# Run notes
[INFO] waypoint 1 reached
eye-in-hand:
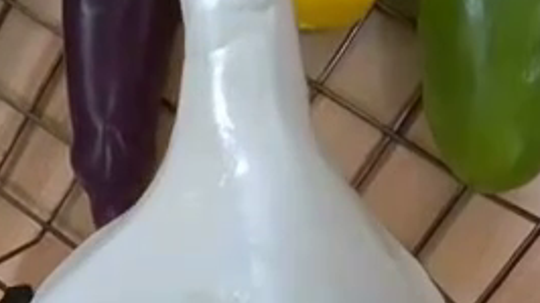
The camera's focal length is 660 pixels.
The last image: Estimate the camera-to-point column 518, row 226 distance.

0.199 meters

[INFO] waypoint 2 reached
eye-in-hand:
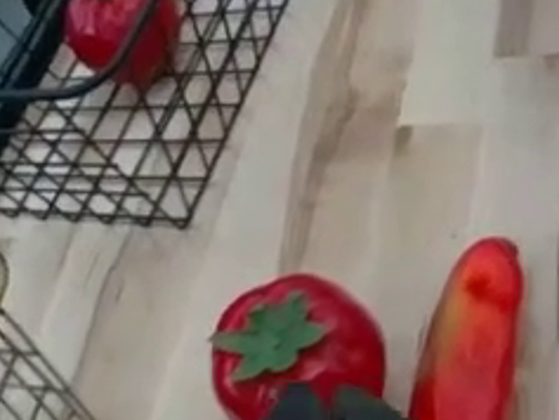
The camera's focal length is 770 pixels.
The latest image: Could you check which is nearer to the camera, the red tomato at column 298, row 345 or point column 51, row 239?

The red tomato at column 298, row 345

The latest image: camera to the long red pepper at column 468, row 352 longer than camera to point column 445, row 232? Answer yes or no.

No

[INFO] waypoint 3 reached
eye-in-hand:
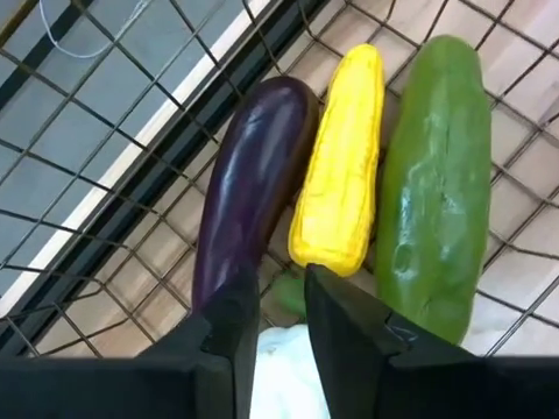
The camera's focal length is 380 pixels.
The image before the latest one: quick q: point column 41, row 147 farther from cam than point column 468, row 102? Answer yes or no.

Yes

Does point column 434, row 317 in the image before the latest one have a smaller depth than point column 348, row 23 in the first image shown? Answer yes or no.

No

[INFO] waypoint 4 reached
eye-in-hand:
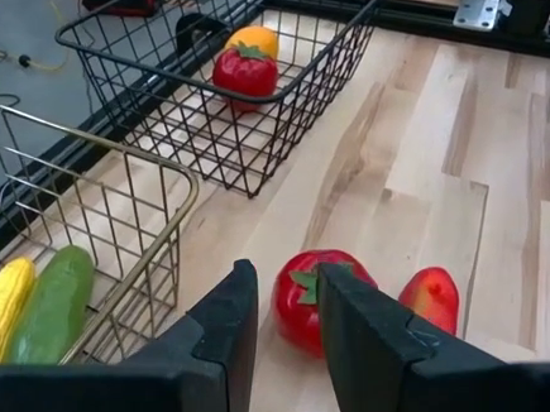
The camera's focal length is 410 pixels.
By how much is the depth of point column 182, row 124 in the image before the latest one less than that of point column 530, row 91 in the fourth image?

0.287 meters

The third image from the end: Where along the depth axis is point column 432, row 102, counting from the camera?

0.409 meters

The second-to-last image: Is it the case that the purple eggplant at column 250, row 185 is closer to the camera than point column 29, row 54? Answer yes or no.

Yes

